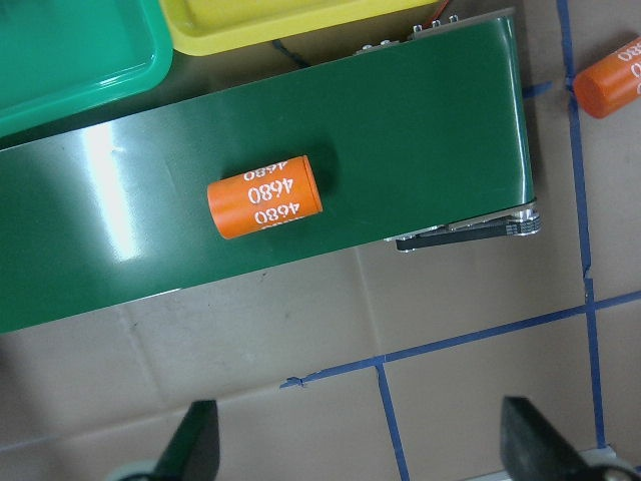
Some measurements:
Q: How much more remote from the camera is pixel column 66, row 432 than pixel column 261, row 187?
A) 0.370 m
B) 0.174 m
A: B
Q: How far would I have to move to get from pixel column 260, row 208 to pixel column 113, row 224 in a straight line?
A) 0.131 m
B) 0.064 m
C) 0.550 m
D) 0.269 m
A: A
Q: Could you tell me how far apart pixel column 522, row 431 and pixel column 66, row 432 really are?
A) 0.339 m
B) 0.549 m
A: B
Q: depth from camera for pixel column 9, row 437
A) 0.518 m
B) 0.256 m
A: A
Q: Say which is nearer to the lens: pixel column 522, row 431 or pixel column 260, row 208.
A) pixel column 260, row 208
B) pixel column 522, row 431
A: B
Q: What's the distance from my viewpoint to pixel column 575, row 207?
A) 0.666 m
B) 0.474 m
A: B
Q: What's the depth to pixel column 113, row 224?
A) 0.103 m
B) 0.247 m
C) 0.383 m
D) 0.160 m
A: C
